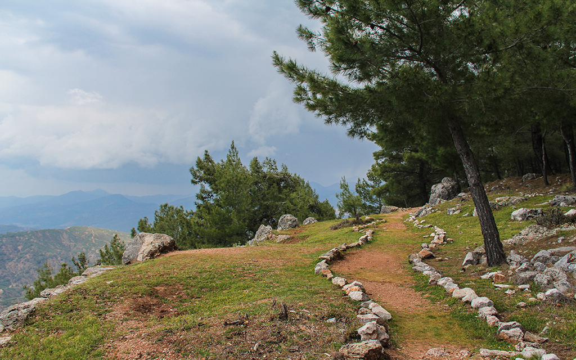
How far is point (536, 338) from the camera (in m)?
4.863
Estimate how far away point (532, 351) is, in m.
4.430
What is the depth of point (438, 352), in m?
5.055
